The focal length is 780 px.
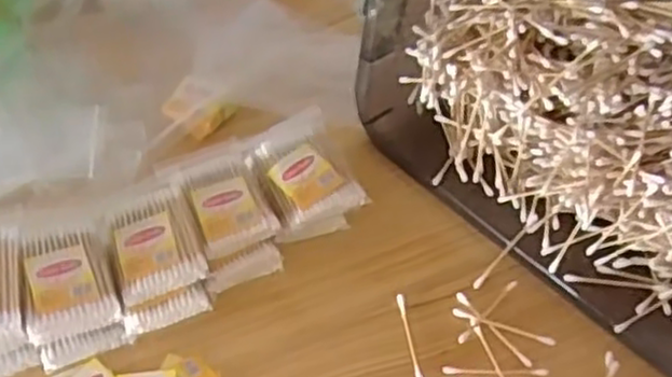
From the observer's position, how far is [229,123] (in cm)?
63.8

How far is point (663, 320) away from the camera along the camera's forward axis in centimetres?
54.7

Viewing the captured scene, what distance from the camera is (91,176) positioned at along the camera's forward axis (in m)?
0.596

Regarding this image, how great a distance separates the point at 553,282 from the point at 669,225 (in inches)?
3.35

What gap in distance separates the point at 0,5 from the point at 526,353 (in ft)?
1.852

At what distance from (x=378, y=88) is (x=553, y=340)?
23.9cm

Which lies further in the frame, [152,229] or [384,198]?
[384,198]

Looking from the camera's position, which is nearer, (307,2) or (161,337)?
(161,337)

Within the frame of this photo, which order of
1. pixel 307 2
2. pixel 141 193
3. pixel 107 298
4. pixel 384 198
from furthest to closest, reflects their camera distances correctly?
pixel 307 2
pixel 384 198
pixel 141 193
pixel 107 298

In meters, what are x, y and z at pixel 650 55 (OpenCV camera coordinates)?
(0.214, -0.090, 0.551)

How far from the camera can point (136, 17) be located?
681 millimetres

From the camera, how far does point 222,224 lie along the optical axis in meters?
0.536

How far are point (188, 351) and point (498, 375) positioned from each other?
0.212m

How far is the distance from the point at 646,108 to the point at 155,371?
0.377 m

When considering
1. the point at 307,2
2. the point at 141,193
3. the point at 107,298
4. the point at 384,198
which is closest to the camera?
the point at 107,298

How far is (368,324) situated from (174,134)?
0.724 ft

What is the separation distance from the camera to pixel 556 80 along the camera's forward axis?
0.550m

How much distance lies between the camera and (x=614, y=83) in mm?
546

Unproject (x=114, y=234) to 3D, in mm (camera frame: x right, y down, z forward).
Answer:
(-151, 31, 528)

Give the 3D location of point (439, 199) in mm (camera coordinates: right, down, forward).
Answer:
(79, 9, 604)

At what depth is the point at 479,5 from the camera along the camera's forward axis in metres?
0.586

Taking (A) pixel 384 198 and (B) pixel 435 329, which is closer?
(B) pixel 435 329

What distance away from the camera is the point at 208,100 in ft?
2.110
